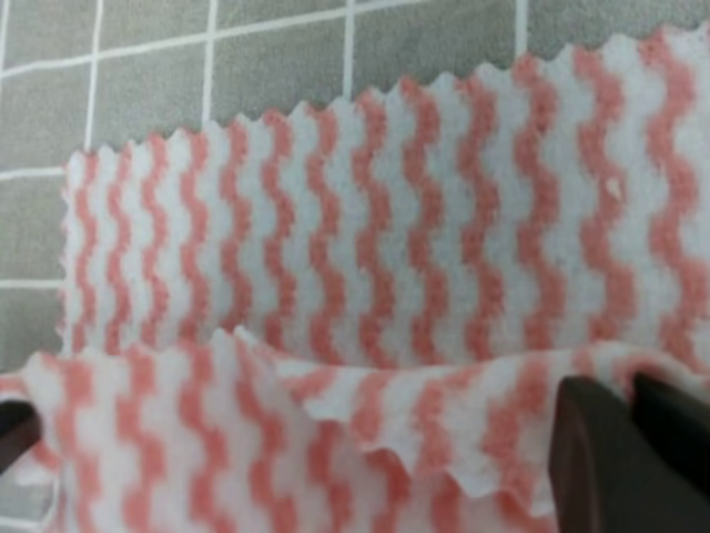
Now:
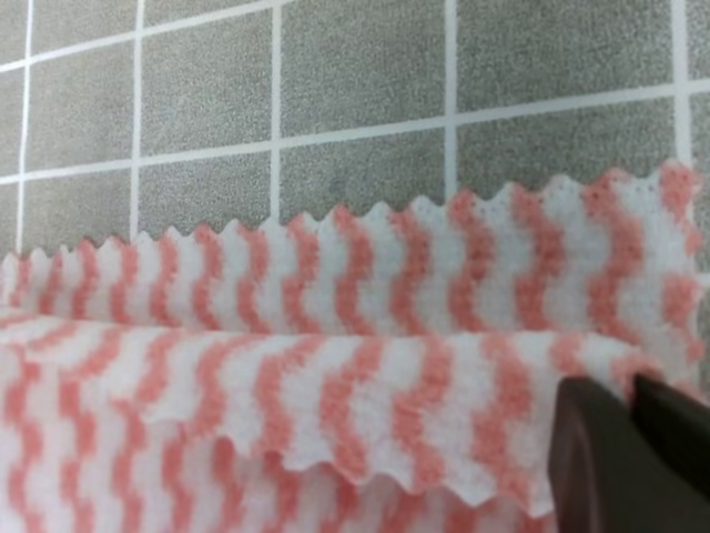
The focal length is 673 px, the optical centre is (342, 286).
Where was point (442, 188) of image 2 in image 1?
[512, 41]
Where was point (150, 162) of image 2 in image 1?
[225, 35]
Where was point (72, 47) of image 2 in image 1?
out of view
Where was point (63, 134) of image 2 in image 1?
[139, 15]
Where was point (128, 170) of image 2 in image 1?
[203, 43]
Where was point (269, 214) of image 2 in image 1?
[342, 76]
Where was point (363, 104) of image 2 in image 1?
out of view
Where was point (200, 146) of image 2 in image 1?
[275, 16]
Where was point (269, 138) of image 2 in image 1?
[344, 4]
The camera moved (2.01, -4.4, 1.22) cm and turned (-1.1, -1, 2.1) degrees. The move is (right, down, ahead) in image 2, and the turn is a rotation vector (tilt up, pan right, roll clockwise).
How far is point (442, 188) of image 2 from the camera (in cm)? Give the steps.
In image 1: (512, 41)
Lens distortion: small
Without the rotation = (512, 41) rotated by (1.1, 1, -2.1) degrees = (516, 19)
Parallax in y = 19 - 188 = -169 px
Pixels from centre = 19 - 286 = -267 px
Depth = (focal length × move down - pixels from centre × move ahead) / parallax = (673 × (-4.4) - (-267) × 1.22) / (-169) = (-2961.2 - (-325.74)) / (-169) = -2635.46 / (-169) = 15.6 cm
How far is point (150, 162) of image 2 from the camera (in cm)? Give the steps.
In image 1: (225, 35)
Lens distortion: small
Without the rotation = (225, 35) rotated by (1.1, 1, -2.1) degrees = (227, 25)
Parallax in y = 25 - 162 = -137 px
Pixels from centre = 25 - 286 = -261 px
Depth = (focal length × move down - pixels from centre × move ahead) / parallax = (673 × (-4.4) - (-261) × 1.22) / (-137) = (-2961.2 - (-318.42)) / (-137) = -2642.78 / (-137) = 19.3 cm
